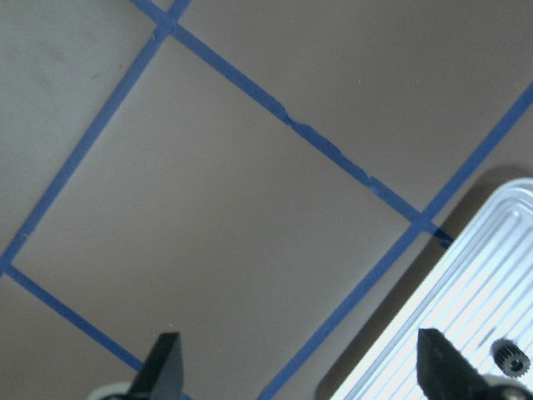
offset from gripper axis to the small dark toothed bearing gear (inches): 7 to the right; 3 down
forward distance from the gripper tips along the gripper's pointing direction to the small dark toothed bearing gear (inches): 5
